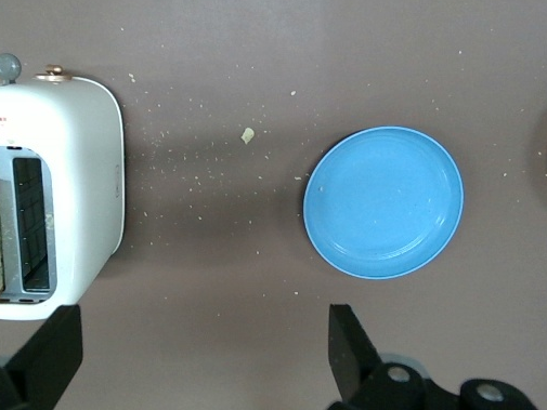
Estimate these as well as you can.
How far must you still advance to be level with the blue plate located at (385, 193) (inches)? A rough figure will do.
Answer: Roughly 15 in
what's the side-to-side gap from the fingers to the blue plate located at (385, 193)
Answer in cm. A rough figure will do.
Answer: 20 cm to the right
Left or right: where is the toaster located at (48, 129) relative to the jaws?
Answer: Left
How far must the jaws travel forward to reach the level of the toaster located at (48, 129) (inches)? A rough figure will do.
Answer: Roughly 8 in
